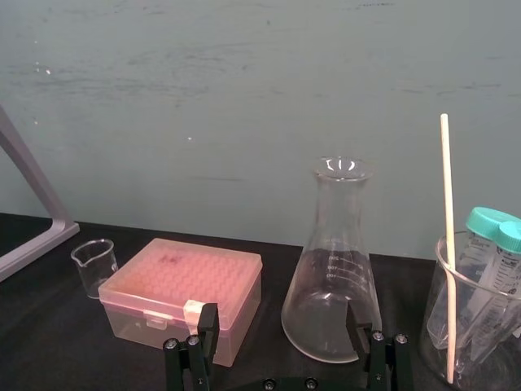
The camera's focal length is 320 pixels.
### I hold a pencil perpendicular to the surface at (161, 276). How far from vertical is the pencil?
1°

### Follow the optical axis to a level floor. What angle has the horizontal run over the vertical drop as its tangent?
64°

